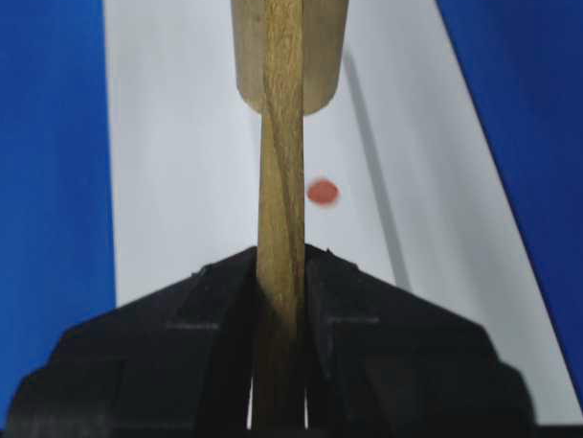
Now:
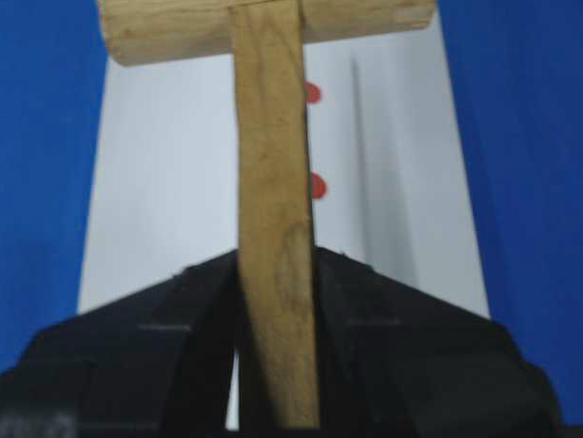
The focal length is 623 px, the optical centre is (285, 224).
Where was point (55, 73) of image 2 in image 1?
[65, 139]
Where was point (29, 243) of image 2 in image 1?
[65, 304]
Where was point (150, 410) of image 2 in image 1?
on the gripper
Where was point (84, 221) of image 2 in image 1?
[113, 273]
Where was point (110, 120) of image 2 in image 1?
[122, 171]
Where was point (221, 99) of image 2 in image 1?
[225, 126]
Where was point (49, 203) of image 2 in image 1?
[78, 262]
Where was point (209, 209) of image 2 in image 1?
[229, 236]
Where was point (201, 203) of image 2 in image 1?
[221, 232]
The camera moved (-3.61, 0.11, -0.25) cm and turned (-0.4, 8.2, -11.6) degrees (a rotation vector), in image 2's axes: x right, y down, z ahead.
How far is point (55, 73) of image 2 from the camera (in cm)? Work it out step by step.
Match in image 1: (65, 139)
Lens distortion: small
With the camera's turn undone = (65, 139) rotated by (0.4, -8.2, 11.6) degrees = (-17, 75)
Parallax in x = -17 - 55 = -72 px
Pixels from centre = -17 - 285 = -302 px
Depth = (focal length * move right - pixels from centre * move ahead) / parallax = (623 * (-3.61) - (-302) * (-0.25)) / (-72) = (-2249.03 - 75.5) / (-72) = -2324.53 / (-72) = 32.3 cm
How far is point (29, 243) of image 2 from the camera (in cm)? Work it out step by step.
Match in image 1: (65, 304)
Lens distortion: small
With the camera's turn undone = (65, 304) rotated by (0.4, -8.2, 11.6) degrees = (-53, 246)
Parallax in x = -53 - 29 = -82 px
Pixels from centre = -53 - 285 = -338 px
Depth = (focal length * move right - pixels from centre * move ahead) / parallax = (623 * (-3.61) - (-338) * (-0.25)) / (-82) = (-2249.03 - 84.5) / (-82) = -2333.53 / (-82) = 28.5 cm
